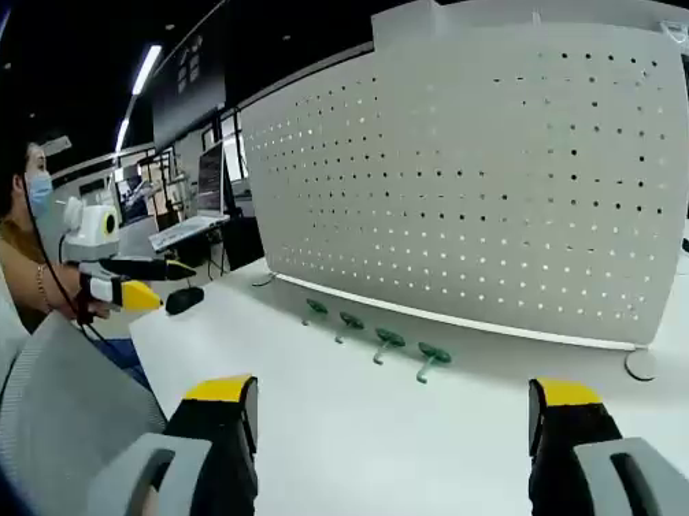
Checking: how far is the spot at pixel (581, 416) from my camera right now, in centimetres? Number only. 5.7
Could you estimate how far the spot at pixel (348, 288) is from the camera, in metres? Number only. 0.494
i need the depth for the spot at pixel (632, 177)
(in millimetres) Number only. 167
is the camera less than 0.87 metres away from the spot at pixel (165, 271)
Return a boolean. true
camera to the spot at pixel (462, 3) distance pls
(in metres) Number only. 1.843
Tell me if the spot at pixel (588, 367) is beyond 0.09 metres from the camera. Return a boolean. true
